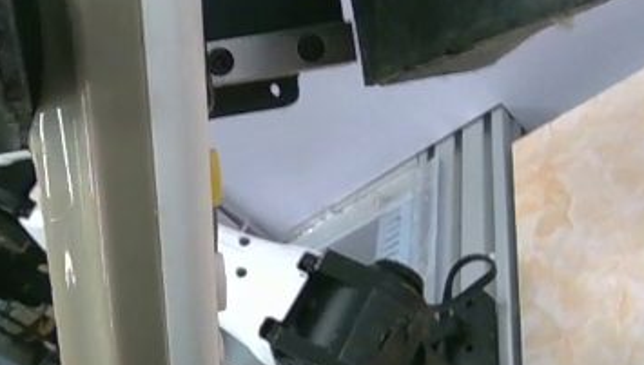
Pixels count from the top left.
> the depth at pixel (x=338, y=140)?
77.5 centimeters.
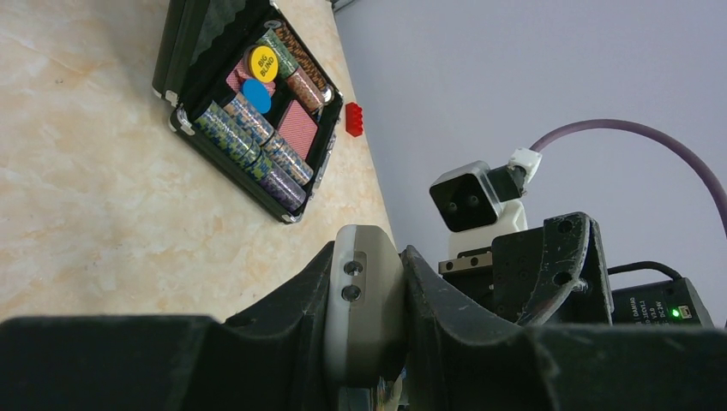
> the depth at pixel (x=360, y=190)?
75.2 centimeters.
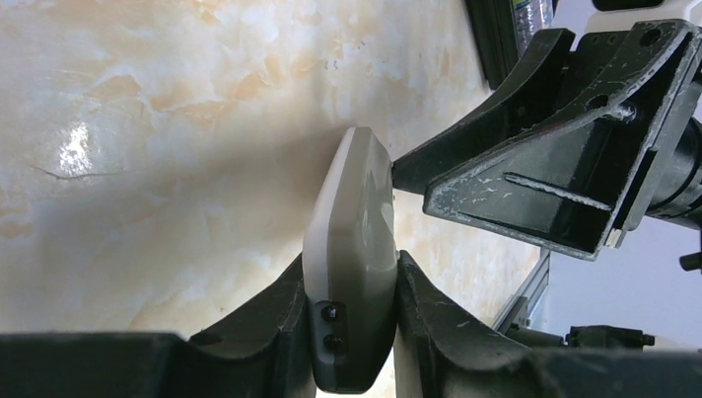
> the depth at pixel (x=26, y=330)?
10.7 centimeters.
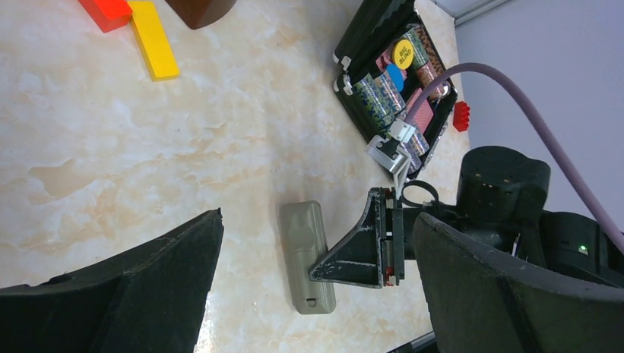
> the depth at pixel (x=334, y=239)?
45.3 centimeters.
